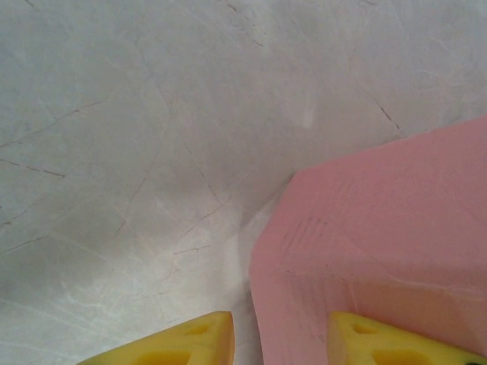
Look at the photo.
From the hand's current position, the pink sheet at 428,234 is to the right.
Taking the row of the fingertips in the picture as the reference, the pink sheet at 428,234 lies above it.
